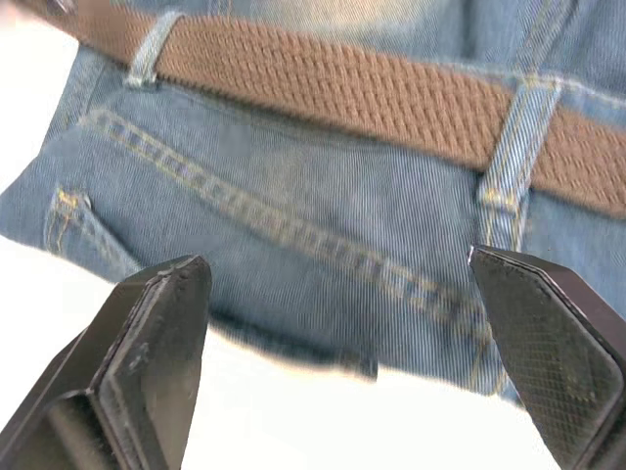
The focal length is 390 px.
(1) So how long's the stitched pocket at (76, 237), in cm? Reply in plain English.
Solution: 3.5 centimetres or so.
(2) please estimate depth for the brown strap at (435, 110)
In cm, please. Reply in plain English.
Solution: The camera is 11.6 centimetres from the brown strap at (435, 110).
